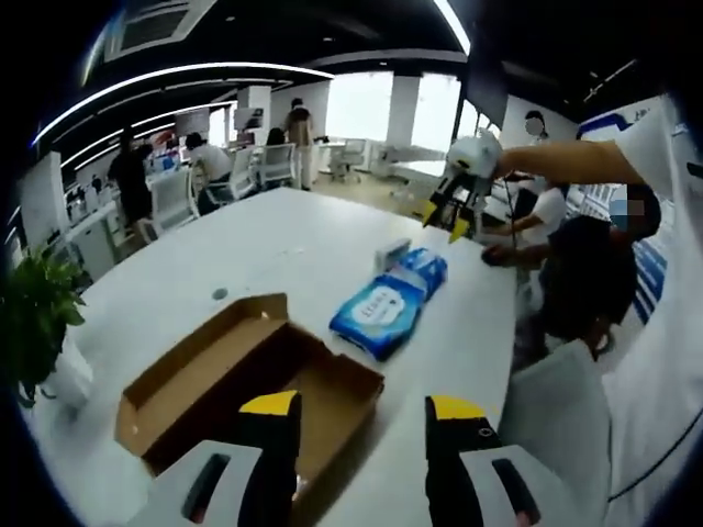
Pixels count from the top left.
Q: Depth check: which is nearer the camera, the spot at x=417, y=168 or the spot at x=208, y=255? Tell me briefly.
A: The closer one is the spot at x=208, y=255.
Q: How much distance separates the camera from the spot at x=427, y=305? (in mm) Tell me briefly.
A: 491 millimetres.
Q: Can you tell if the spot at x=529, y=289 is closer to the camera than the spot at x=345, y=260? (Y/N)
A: N
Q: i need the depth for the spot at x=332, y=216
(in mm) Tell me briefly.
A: 830 millimetres or so.
